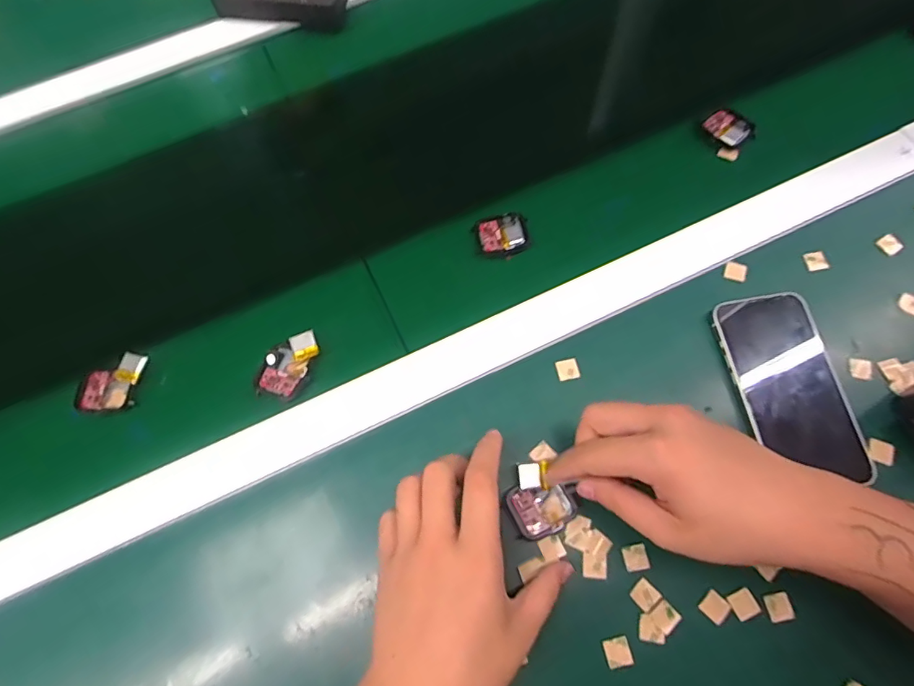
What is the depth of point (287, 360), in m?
0.380
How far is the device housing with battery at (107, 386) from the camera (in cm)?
38.8
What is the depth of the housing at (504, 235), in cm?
42.0
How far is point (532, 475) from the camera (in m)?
0.340
